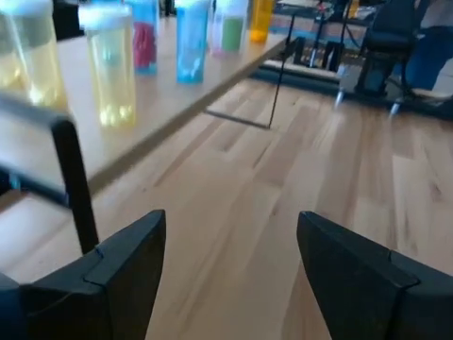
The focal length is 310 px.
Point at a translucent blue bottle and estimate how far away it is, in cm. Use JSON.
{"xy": [185, 15], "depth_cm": 22.5}
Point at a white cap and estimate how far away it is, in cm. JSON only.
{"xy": [99, 15], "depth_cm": 14.3}
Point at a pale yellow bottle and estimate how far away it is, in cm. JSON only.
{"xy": [28, 13], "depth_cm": 16.3}
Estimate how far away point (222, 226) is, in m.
0.33
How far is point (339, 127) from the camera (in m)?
0.54
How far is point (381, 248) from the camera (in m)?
0.08
